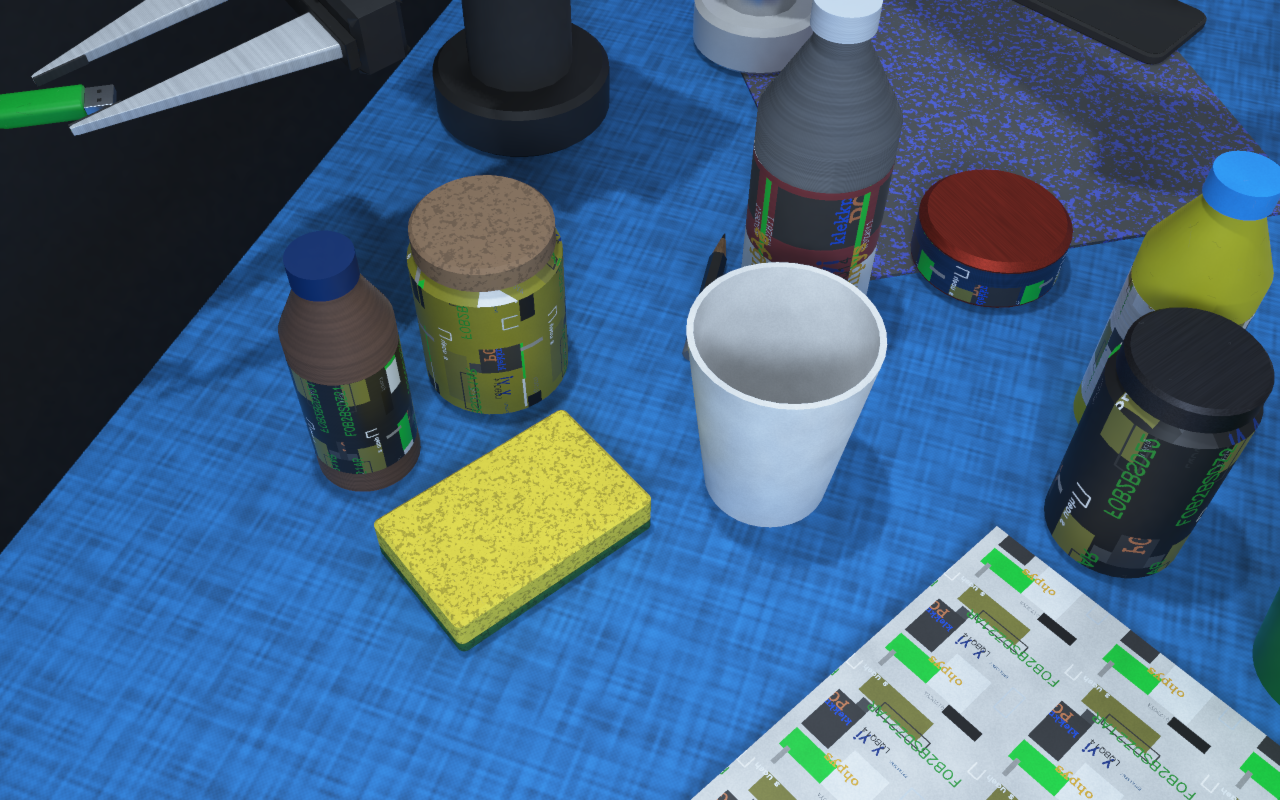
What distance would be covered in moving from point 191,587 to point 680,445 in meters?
0.24

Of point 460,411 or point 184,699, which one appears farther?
point 460,411

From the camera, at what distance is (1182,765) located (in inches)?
20.30

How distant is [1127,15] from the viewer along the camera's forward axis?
0.87 m

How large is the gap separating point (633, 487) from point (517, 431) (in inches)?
3.27

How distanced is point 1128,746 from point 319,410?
381mm

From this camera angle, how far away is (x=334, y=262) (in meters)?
0.52

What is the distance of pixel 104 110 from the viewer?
0.52 metres

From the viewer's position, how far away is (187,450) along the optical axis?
62.9cm

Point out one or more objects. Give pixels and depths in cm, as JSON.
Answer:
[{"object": "cup", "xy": [784, 360], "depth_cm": 60.4}, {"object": "can", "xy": [991, 238], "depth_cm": 68.0}]

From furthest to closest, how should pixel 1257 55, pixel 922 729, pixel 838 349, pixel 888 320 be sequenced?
pixel 1257 55, pixel 888 320, pixel 838 349, pixel 922 729

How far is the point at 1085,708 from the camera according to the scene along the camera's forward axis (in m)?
0.53

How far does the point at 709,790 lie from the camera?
50.7 centimetres

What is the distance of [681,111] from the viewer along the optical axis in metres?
0.81

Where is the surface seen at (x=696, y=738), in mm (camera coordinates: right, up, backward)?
(24, -145, -533)

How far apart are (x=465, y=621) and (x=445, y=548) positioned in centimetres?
3.9

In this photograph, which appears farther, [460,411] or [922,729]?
[460,411]

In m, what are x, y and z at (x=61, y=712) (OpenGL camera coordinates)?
(-0.250, -0.135, -0.538)
